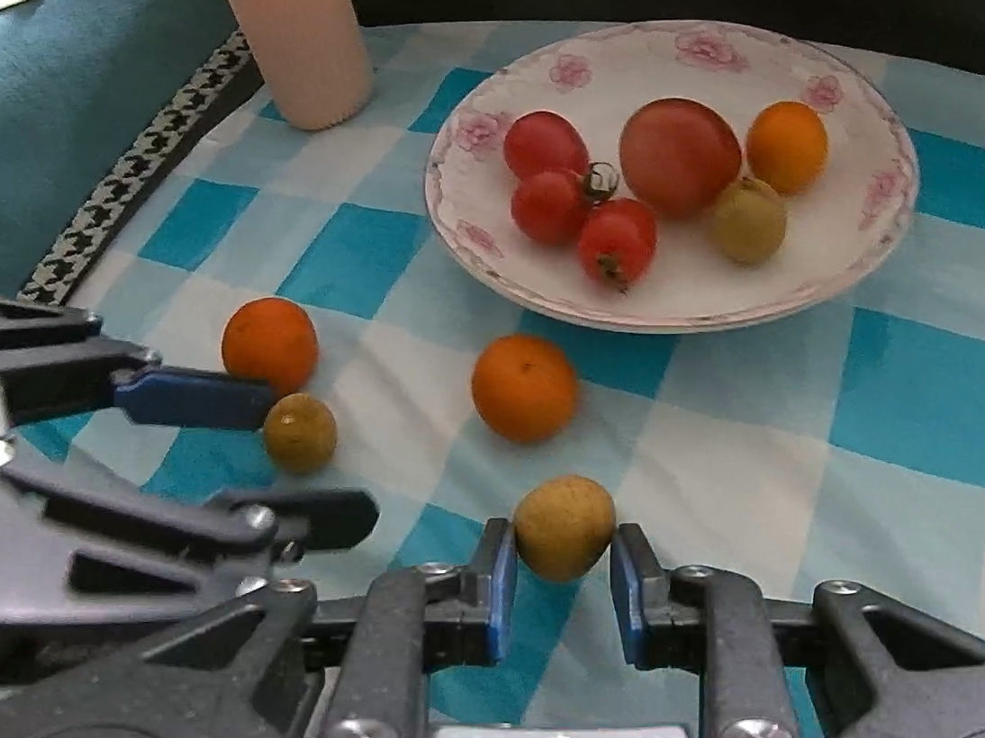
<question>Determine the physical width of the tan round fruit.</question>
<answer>2.2 cm.</answer>
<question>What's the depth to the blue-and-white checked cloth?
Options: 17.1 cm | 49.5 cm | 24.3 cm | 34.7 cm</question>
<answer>17.1 cm</answer>
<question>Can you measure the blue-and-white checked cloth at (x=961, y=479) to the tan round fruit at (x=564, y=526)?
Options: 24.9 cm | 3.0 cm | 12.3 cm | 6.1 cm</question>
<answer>12.3 cm</answer>
